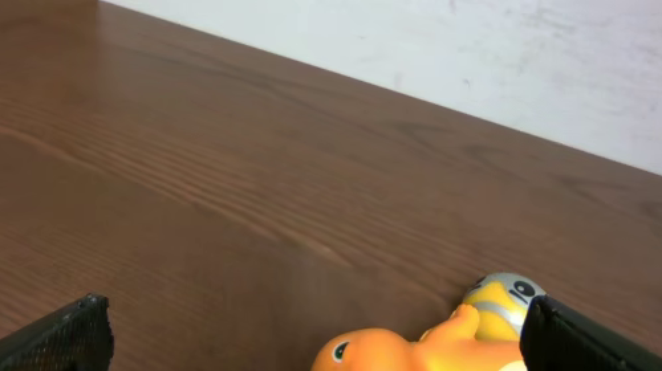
What's the as-the-crow-flies distance from the spot at pixel (x=551, y=322) to the spot at pixel (x=110, y=32)? Measure in mm. Format: JSON
=> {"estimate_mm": 663}
Which of these two is further from the camera: the spot at pixel (x=597, y=318), the spot at pixel (x=110, y=32)? Format: JSON
=> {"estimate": "spot at pixel (x=110, y=32)"}
depth from camera for the spot at pixel (x=300, y=176)
Measure in mm. Format: JSON
=> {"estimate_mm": 418}
